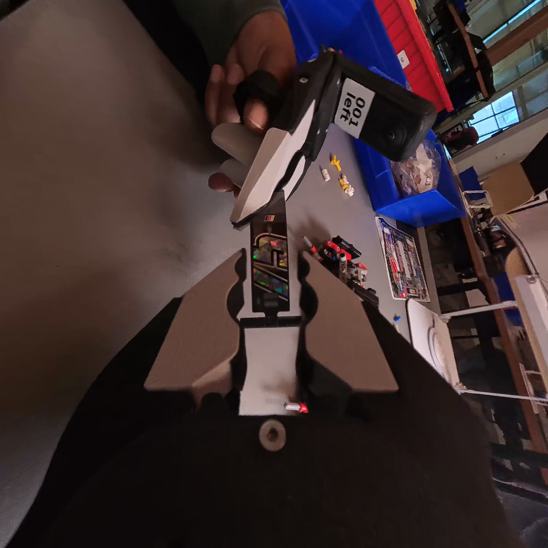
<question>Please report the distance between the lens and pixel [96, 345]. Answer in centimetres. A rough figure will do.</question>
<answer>Around 13 cm.</answer>
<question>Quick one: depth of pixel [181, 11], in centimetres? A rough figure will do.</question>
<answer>Around 21 cm.</answer>
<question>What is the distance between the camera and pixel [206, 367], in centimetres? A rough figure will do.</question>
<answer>Around 7 cm.</answer>
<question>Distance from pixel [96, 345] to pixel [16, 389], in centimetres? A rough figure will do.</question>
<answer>Around 3 cm.</answer>
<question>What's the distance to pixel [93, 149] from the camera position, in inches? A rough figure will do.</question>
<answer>Around 6 in.</answer>
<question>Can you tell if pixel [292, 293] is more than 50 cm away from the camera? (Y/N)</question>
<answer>N.</answer>
